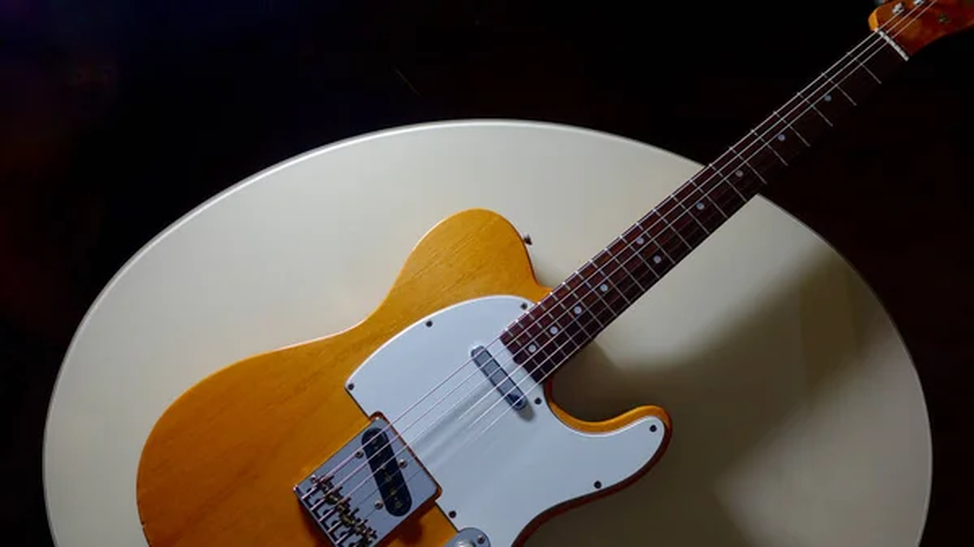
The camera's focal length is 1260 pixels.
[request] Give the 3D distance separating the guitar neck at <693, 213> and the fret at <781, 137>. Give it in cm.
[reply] 11.3 centimeters.
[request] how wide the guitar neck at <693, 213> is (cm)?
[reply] 5.0 centimeters.
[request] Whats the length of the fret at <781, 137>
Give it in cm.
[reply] 4.6 centimeters.
